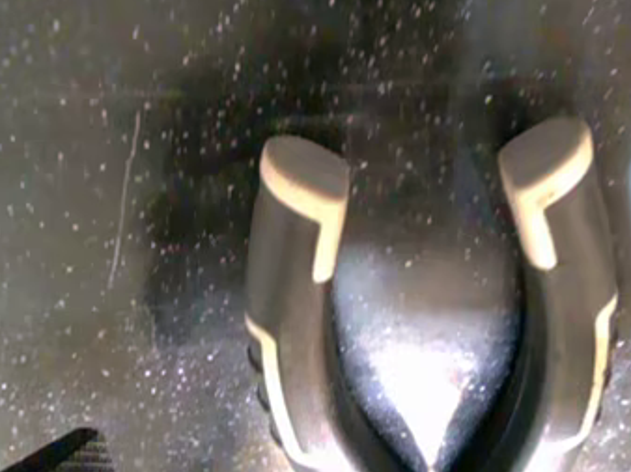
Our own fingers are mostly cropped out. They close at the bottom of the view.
Operator: In which direction and by how much should the end effector translate sideways to align with the cream-handled metal pliers at pixel (570, 306)?
Robot: Right by 2.6cm.
Operator: How far away from the viewer does the cream-handled metal pliers at pixel (570, 306) sit?
Robot: Approx. 8.6cm.
Operator: What's the image-vertical offset of the cream-handled metal pliers at pixel (570, 306) from the gripper's line in the wrist camera?
Robot: Up by 2.8cm.
